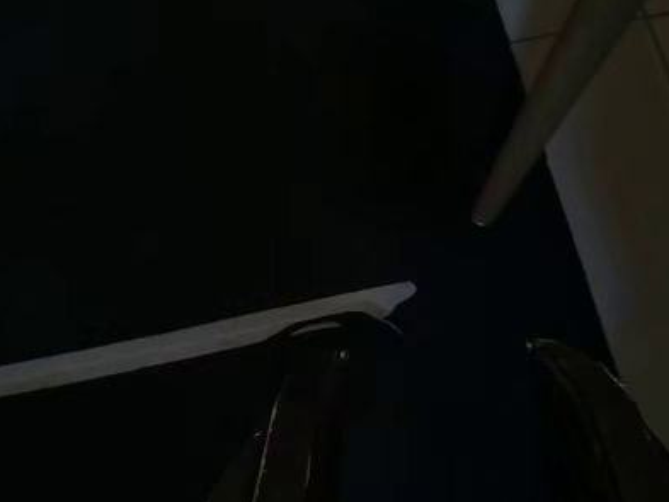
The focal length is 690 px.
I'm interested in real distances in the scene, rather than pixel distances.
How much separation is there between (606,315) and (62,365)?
569 mm

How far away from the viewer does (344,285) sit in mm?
716

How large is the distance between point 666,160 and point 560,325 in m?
0.25

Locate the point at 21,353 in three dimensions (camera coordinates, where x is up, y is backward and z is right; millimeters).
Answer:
(-103, -704, -315)

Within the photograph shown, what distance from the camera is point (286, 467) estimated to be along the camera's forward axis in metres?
0.08

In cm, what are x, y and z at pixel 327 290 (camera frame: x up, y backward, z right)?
(-4.1, -71.5, -0.6)

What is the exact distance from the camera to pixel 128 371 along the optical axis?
2.268 feet

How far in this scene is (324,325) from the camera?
697mm

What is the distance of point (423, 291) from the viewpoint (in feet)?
2.32

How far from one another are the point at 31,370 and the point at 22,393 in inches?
0.95

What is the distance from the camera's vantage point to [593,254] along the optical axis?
73.8cm

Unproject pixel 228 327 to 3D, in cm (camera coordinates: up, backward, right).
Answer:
(-7.8, -70.6, -10.7)

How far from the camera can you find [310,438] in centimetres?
8.4

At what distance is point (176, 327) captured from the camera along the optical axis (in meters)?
0.71

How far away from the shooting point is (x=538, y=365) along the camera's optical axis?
0.308 ft
